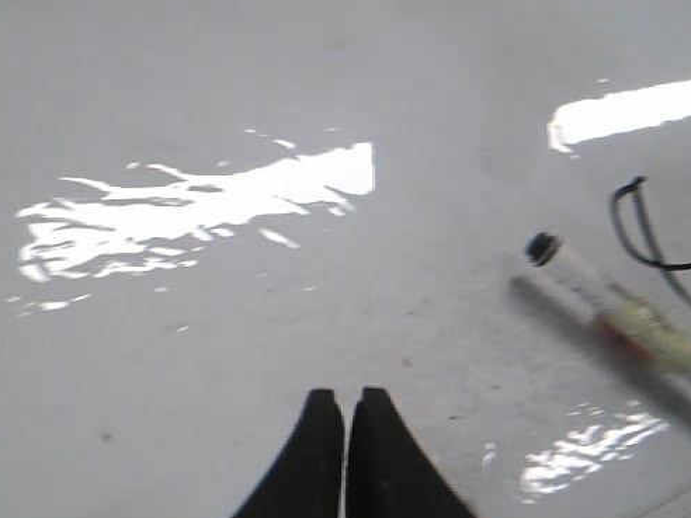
Operator: Judging by depth only, is the point at x=479, y=444 nearer to the viewer than the point at x=79, y=444? True or false?
Robot: false
Operator: How far does the camera sit from the marker at x=642, y=333?
Robot: 30.3 centimetres
Operator: When you look at this photo, can you tell me which of the two, the point at x=37, y=194 or the point at x=350, y=190, is positioned farther away from the camera that took it?
Robot: the point at x=350, y=190
Operator: I'm wondering how far the marker at x=642, y=333 is from the point at x=371, y=216.
Robot: 12.8 centimetres
Operator: What's the depth of the point at x=430, y=267 in this frame?
Robot: 29.7 centimetres
Operator: How distant is the point at x=339, y=24 from the point at x=79, y=444?
Robot: 22.7 centimetres
